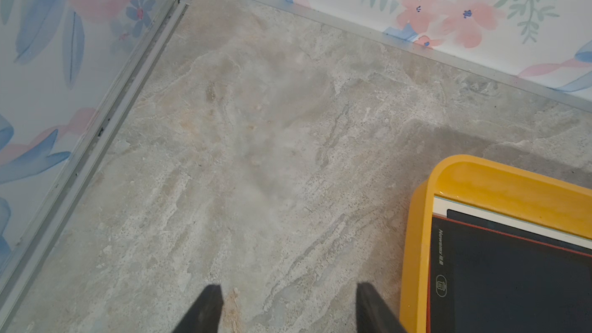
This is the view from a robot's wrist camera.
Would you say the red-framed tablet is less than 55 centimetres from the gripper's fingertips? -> yes
